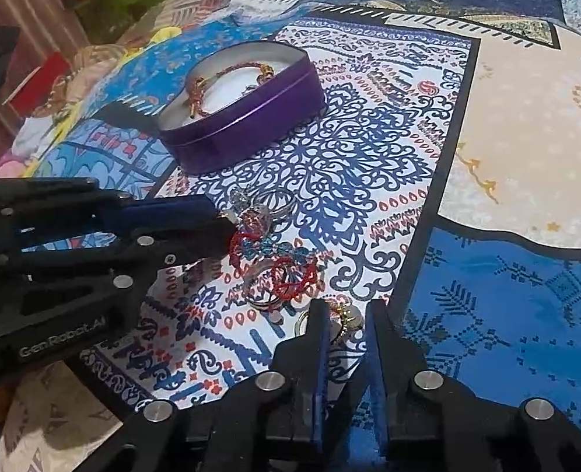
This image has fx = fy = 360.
Which is the more faraway one, the spot at 556,163 or the spot at pixel 546,30?
spot at pixel 546,30
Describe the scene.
A black gripper reaches over a patterned cloth in blue, white and cream. Small rings and pieces of jewelry, some with red and blue parts, lie on the cloth. Behind them is a round purple container with a white inside and more jewelry in it.
Can you tell if the spot at pixel 150,398 is closer to the camera than the spot at pixel 328,227?
yes
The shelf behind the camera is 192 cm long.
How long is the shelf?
192 cm
If I drew a straight line from the spot at pixel 196,344 to the spot at 556,163, how long would it be (inches)? Round it.
8
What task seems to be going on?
The gripper seems to be picking up small pieces of jewelry, perhaps to put them in the purple container.
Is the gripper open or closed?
The gripper is open, with a gap between its fingers.
